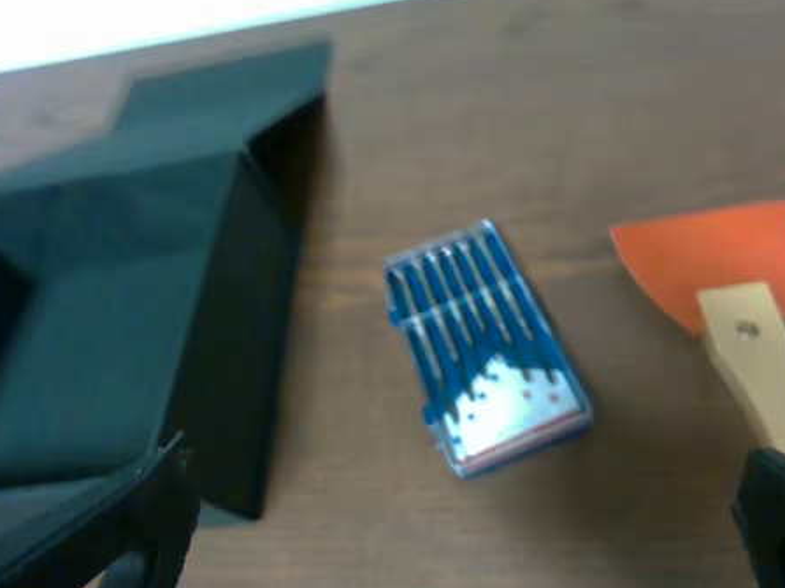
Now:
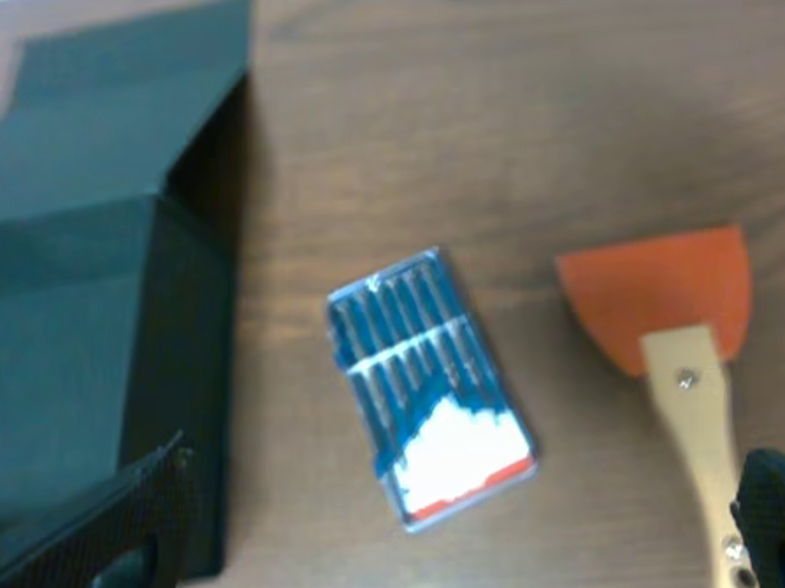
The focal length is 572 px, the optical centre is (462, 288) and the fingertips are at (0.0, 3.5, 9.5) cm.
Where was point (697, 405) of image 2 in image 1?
[759, 355]
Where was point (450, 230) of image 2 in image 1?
[504, 213]
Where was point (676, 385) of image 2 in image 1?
[737, 336]
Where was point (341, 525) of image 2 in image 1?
[386, 473]
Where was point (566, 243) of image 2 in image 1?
[617, 219]
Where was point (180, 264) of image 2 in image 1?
[253, 215]
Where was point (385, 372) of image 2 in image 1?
[439, 327]
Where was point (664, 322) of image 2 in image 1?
[721, 280]
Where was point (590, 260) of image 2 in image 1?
[644, 229]
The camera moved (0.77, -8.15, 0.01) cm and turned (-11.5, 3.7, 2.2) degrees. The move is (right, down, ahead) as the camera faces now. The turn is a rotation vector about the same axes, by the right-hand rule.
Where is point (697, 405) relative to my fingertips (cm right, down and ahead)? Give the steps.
Same point in image 1: (759, 355)
Lens distortion: small
Without the rotation = (759, 355) rotated by (11.5, -3.7, -2.2) degrees = (713, 229)
Parallax in y = 229 − 405 = -176 px
Pixels from centre = 229 − 288 = -59 px
Depth = (focal length × move down − pixels from centre × move ahead) / parallax = (572 × (-8.15) − (-59) × 0.01) / (-176) = (-4661.8 − (-0.59)) / (-176) = -4661.21 / (-176) = 26.5 cm
Right of the camera = (x − centre x) × depth / focal length = (697 − 462) × 26.5 / 572 = 10.9 cm
Down from the camera = (y − centre y) × depth / focal length = (405 − 288) × 26.5 / 572 = 5.4 cm
Offset = (right, down, depth) − fingertips = (10.9, 5.4, 26.5) − (0.0, 3.5, 9.5) = (10.9, 1.9, 17.0) cm
If I closed now, would that point be between the fingertips? no
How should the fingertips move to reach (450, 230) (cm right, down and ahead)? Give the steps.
Same point in image 1: (504, 213)
Lens distortion: small
Without the rotation = (504, 213) rotated by (11.5, -3.7, -2.2) degrees = (463, 91)
Parallax in y = 91 − 230 = -139 px
Pixels from centre = 91 − 288 = -197 px
Depth = (focal length × move down − pixels from centre × move ahead) / parallax = (572 × (-8.15) − (-197) × 0.01) / (-139) = (-4661.8 − (-1.97)) / (-139) = -4659.83 / (-139) = 33.5 cm
Right of the camera = (x − centre x) × depth / focal length = (450 − 462) × 33.5 / 572 = -0.7 cm
Down from the camera = (y − centre y) × depth / focal length = (230 − 288) × 33.5 / 572 = -3.4 cm
Offset = (right, down, depth) − fingertips = (-0.7, -3.4, 33.5) − (0.0, 3.5, 9.5) = (-0.7, -6.9, 24.0) cm
If I closed now, would that point be between the fingertips? no
